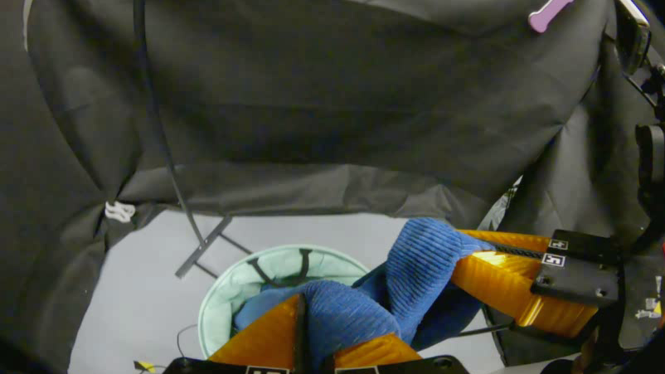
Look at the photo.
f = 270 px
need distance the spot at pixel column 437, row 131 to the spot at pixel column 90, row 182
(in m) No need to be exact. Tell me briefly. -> Straight line: 1.12 meters.
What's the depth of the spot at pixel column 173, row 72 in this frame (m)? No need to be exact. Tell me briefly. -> I'd estimate 0.46 meters.
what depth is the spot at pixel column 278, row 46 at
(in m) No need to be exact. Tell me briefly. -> Close to 0.47 meters.
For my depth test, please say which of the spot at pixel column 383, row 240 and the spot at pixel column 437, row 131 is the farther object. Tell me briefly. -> Probably the spot at pixel column 383, row 240.
